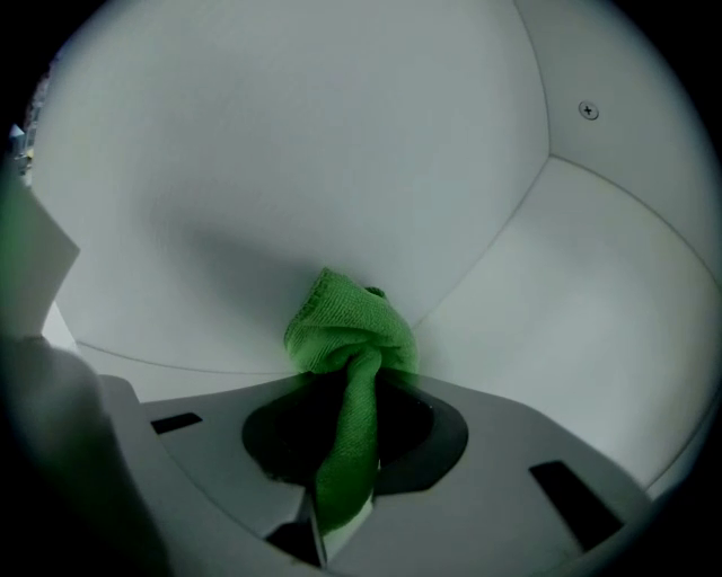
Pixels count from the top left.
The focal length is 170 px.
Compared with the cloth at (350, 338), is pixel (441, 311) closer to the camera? No
